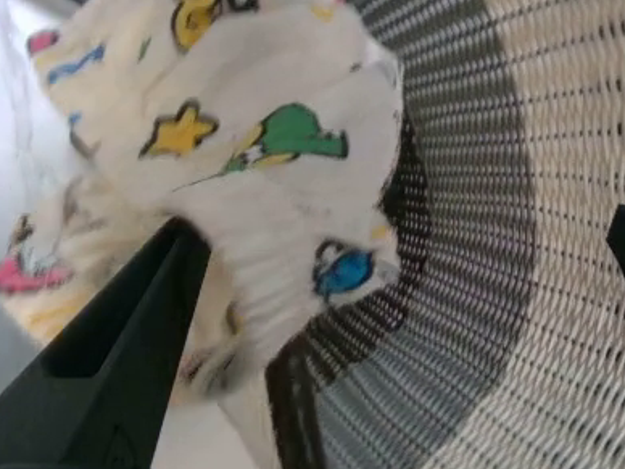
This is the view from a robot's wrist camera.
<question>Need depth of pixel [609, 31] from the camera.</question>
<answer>32.1 cm</answer>
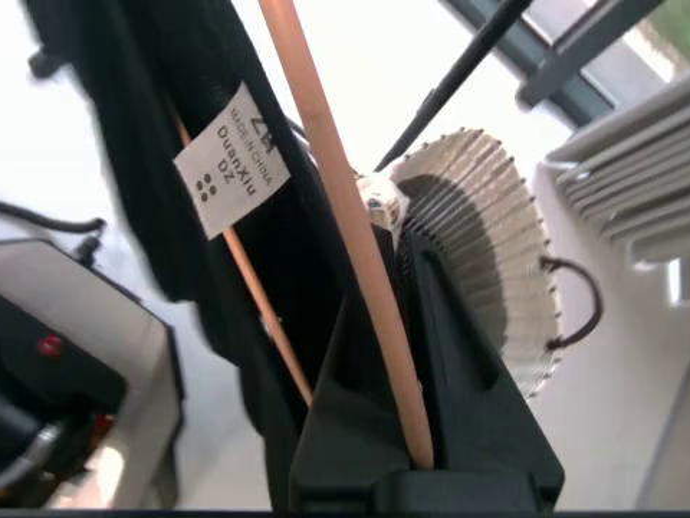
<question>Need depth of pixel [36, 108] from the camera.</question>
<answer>94.8 cm</answer>
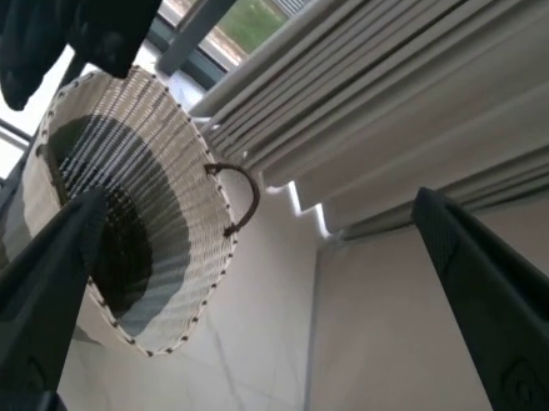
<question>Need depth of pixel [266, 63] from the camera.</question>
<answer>119.3 cm</answer>
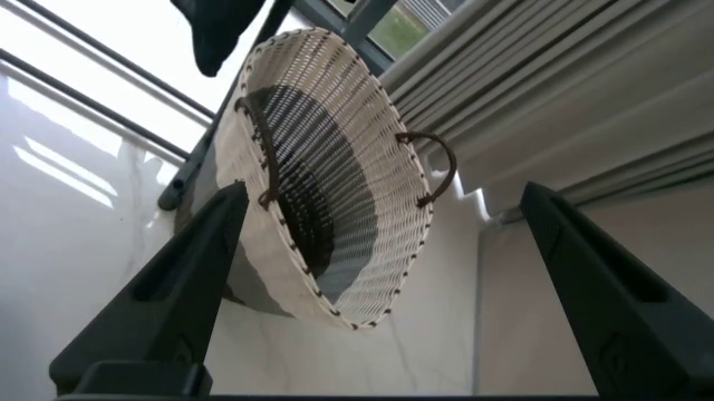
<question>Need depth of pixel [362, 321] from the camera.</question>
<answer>50.0 cm</answer>
